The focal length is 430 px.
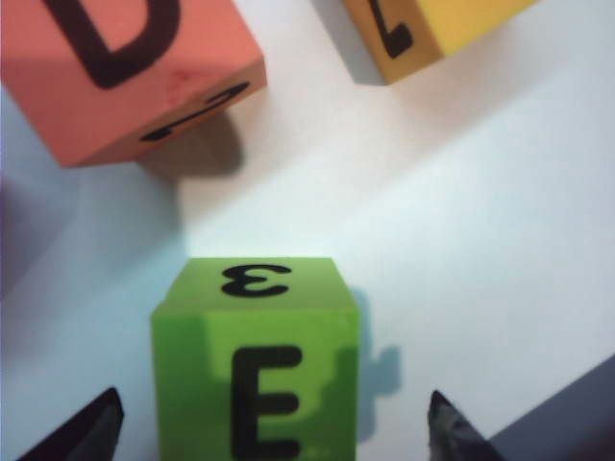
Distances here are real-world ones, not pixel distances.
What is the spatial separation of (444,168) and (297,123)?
0.176 ft

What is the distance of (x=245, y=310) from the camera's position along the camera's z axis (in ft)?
0.340

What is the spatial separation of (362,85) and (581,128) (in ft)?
0.263

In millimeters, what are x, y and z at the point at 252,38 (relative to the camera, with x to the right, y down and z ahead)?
(-13, -40, 92)

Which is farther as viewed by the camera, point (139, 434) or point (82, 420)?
point (139, 434)

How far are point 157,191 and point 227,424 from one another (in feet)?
0.253

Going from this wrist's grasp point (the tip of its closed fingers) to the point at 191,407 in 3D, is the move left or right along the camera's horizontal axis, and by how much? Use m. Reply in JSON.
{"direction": "left", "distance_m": 0.021}

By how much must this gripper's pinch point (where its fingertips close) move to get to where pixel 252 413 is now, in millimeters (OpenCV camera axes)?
(-6, 7, 13)

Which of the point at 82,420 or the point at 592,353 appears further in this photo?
the point at 592,353

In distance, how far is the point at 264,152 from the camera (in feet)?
0.477

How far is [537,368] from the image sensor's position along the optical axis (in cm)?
17.2

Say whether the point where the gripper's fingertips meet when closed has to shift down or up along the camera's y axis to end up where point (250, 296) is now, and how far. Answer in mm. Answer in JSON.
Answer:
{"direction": "up", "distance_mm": 21}

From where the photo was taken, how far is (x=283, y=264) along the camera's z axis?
0.472ft

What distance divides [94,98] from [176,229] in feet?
0.206

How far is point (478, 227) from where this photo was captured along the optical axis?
0.519 ft

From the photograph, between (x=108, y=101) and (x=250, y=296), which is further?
(x=250, y=296)

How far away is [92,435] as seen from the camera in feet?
0.270

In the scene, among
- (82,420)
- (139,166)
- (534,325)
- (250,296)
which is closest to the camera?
(82,420)

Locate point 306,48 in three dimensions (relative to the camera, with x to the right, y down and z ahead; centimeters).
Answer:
(-0.3, -5.9, 14.0)

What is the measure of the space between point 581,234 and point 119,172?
165mm

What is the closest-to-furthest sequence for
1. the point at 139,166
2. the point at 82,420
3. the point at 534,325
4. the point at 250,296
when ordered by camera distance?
the point at 82,420
the point at 250,296
the point at 139,166
the point at 534,325

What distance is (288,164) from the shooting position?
0.147 m

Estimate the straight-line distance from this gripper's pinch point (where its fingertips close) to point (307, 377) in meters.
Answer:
0.015

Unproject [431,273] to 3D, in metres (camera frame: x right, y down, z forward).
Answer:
(0.043, 0.015, 0.160)

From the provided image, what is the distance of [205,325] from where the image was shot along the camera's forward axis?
10.3 centimetres

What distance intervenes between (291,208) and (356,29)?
0.062m

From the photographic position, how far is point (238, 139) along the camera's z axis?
0.144m
